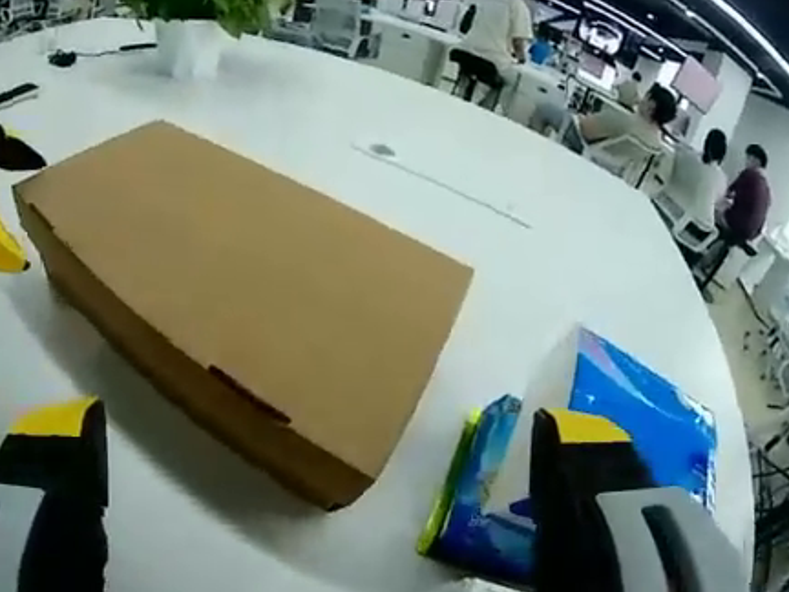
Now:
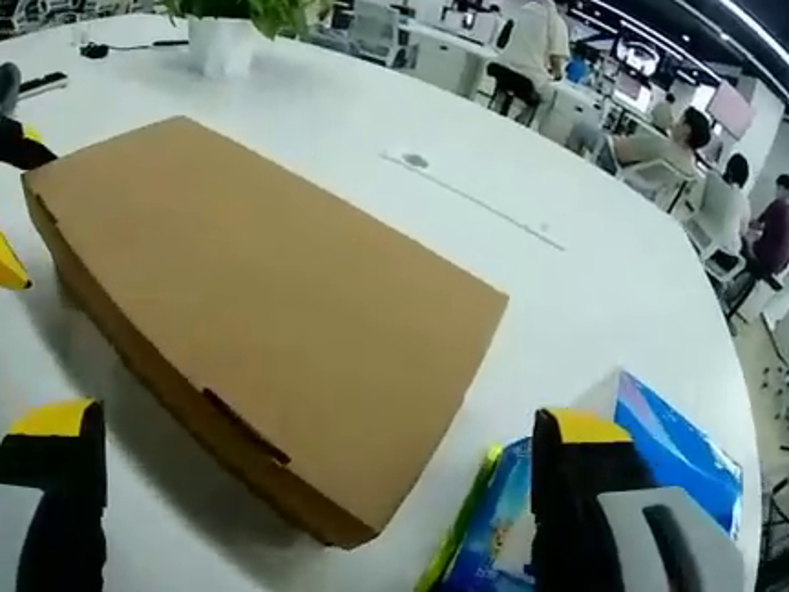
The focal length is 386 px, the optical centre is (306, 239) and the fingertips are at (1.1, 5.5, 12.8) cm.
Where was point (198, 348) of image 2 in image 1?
[201, 334]
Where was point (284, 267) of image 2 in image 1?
[269, 256]
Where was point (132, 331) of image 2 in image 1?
[137, 324]
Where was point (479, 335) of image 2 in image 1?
[448, 305]
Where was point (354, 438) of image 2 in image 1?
[344, 399]
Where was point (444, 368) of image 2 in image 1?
[417, 338]
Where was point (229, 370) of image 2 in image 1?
[229, 348]
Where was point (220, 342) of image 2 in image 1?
[218, 326]
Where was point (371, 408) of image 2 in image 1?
[356, 373]
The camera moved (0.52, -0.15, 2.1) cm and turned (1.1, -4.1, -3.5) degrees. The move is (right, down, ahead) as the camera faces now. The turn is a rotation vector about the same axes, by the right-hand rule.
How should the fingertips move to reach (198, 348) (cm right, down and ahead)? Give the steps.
Same point in image 1: (201, 334)
Lens distortion: small
Without the rotation = (201, 334) rotated by (-1.1, 4.1, 3.5) degrees = (224, 335)
Shift in x = 224 - 198 = 26 px
Pixels from centre = 224 - 306 = -82 px
Depth = (focal length * move right - pixels from centre * move ahead) / shift = (386 * 0.52 - (-82) * 2.1) / 26 = (200.72 - (-172.2)) / 26 = 372.92 / 26 = 14.3 cm
Right of the camera: about -4.3 cm
Down from the camera: about 4.3 cm
Offset = (right, down, depth) - fingertips = (-4.3, 4.3, 14.3) - (1.1, 5.5, 12.8) = (-5.4, -1.2, 1.5) cm
Would closing now pinch that exact spot? no
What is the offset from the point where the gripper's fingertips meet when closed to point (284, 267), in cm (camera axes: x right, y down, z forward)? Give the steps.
Same point in image 1: (269, 256)
Lens distortion: small
Without the rotation = (269, 256) rotated by (-1.1, 4.1, 3.5) degrees = (296, 262)
Shift in x = 296 - 284 = 12 px
Pixels from centre = 296 - 306 = -10 px
Depth = (focal length * move right - pixels from centre * move ahead) / shift = (386 * 0.52 - (-10) * 2.1) / 12 = (200.72 - (-21)) / 12 = 221.72 / 12 = 18.5 cm
Right of the camera = (x - centre x) * depth / focal length = (284 - 306) * 18.5 / 386 = -1.1 cm
Down from the camera = (y - centre y) * depth / focal length = (267 - 239) * 18.5 / 386 = 1.3 cm
Offset = (right, down, depth) - fingertips = (-1.1, 1.3, 18.5) - (1.1, 5.5, 12.8) = (-2.2, -4.2, 5.7) cm
Would closing now pinch that exact spot? no
